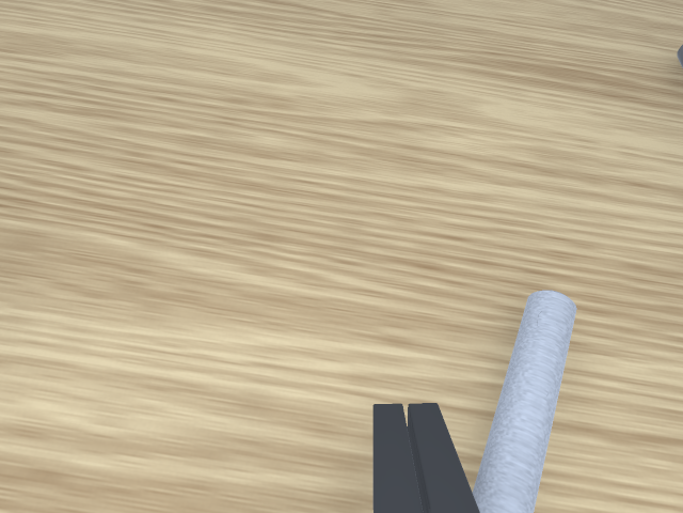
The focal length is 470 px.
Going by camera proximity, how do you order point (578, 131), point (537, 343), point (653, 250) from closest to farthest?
1. point (537, 343)
2. point (653, 250)
3. point (578, 131)

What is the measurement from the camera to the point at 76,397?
9.4 centimetres

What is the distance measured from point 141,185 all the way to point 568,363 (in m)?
0.114

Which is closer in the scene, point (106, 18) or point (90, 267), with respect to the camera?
point (90, 267)

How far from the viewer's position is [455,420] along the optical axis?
0.318ft

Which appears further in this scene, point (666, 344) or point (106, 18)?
point (106, 18)

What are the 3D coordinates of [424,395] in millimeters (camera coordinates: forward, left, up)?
(99, -18, -30)

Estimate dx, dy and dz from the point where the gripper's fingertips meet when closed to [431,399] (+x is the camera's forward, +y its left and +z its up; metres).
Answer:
(0.012, -0.007, 0.004)

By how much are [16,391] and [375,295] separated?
0.077 meters

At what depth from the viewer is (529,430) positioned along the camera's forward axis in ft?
0.284

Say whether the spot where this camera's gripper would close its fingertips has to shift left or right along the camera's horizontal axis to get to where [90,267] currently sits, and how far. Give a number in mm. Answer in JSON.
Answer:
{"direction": "left", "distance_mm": 71}

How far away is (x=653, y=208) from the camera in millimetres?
134

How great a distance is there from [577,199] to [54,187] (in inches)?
5.61

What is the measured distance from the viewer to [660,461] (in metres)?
0.096

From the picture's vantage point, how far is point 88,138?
0.433 ft

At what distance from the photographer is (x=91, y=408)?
0.093m

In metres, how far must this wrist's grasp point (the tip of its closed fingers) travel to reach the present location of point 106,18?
0.168

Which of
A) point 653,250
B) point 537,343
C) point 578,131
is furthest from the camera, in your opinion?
point 578,131

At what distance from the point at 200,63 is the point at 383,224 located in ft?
0.279

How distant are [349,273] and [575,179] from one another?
0.076m

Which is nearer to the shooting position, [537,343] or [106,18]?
[537,343]

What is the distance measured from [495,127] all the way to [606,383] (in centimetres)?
8.2

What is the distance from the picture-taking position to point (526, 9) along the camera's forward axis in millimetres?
189

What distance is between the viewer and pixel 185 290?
0.108 meters

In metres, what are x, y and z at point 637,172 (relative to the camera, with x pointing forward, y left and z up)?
(0.142, -0.090, 0.025)

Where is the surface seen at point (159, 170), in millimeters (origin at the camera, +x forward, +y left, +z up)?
(127, 49, 23)
